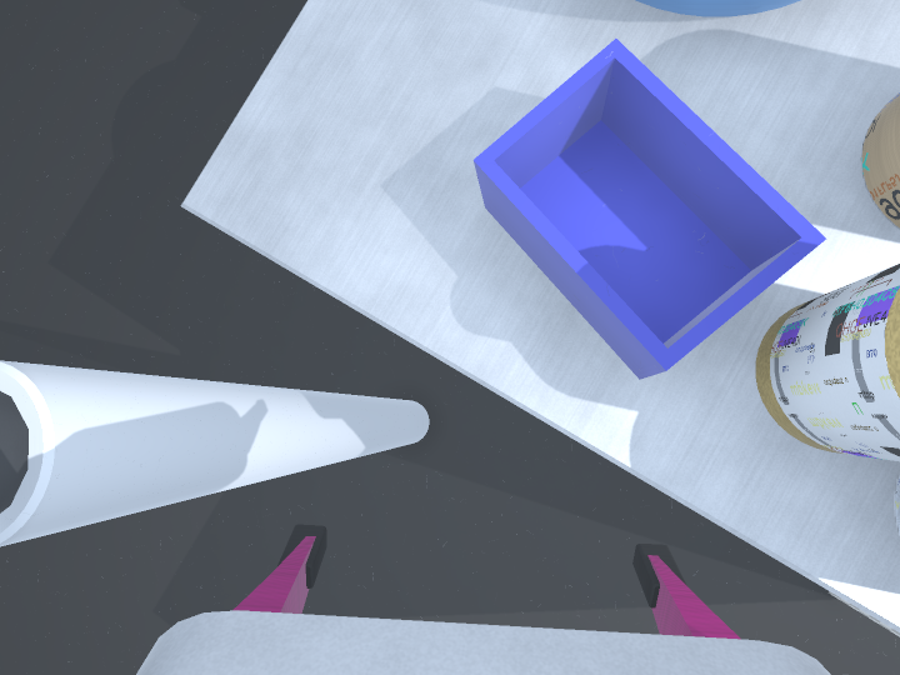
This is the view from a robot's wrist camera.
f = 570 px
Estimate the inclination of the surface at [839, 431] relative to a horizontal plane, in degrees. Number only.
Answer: 90
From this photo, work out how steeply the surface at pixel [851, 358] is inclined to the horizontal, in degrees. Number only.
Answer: 90
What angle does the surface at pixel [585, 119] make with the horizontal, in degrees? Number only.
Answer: 90
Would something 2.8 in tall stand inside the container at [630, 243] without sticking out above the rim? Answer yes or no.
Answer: no
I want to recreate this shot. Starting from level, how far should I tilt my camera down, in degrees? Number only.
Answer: 79
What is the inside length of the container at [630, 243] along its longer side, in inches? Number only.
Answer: 3.6
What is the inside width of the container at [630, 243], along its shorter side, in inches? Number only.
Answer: 2.3
